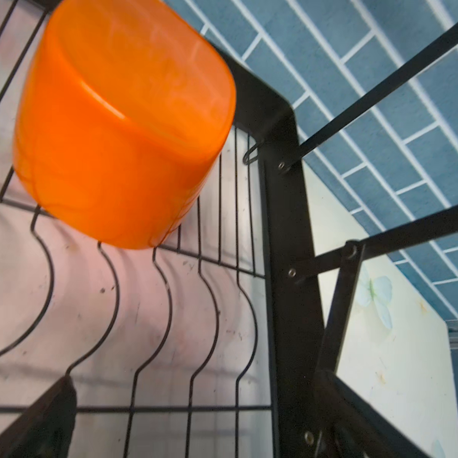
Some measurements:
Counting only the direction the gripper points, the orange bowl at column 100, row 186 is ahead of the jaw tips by 2.2in.
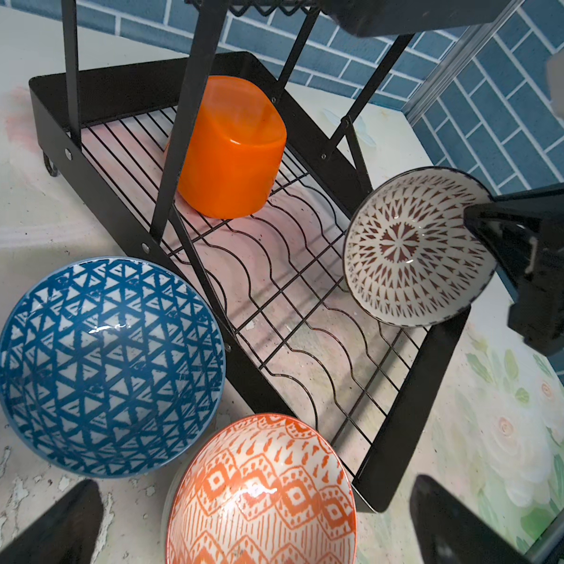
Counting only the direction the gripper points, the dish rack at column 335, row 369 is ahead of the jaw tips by 8.3in.
